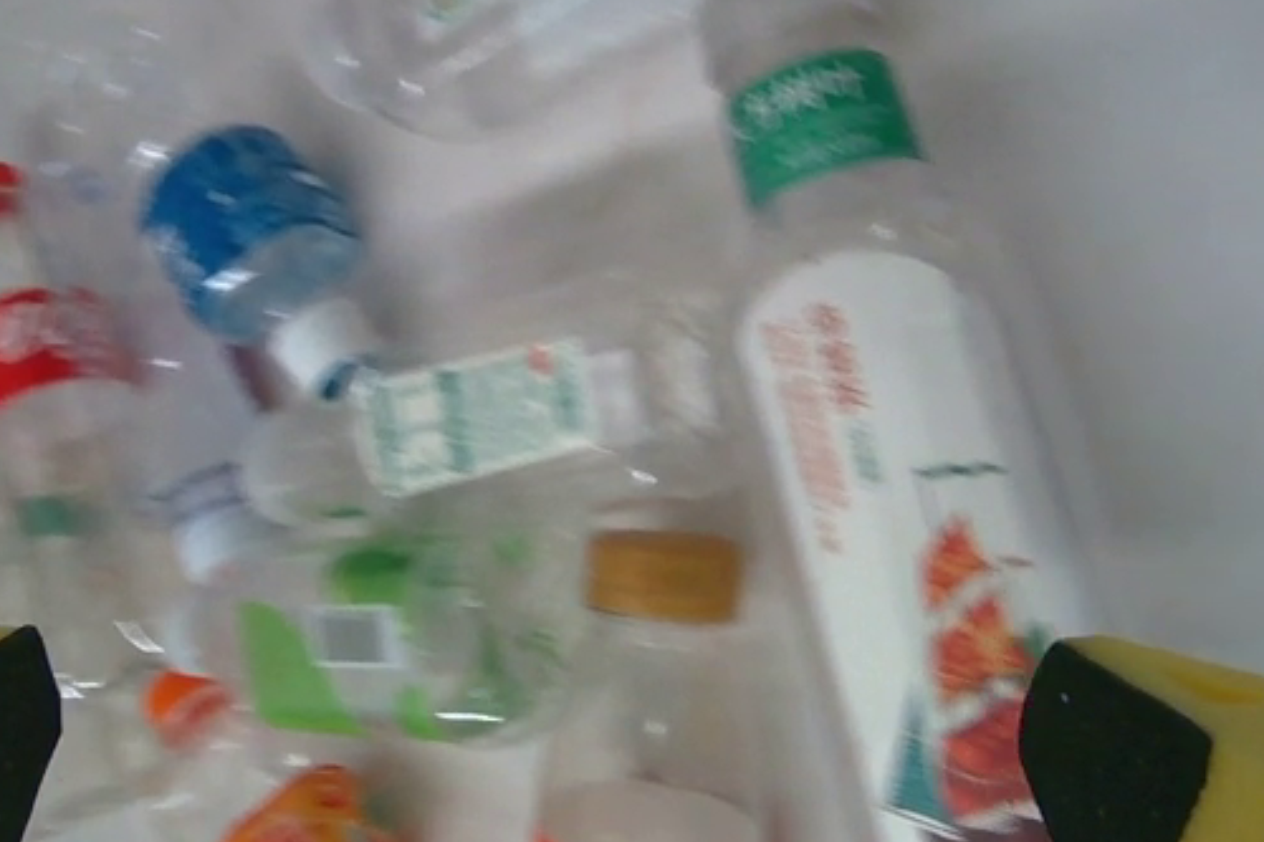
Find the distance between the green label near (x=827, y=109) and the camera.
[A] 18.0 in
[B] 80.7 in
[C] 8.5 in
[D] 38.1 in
C
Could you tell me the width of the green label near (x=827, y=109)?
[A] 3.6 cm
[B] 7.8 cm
A
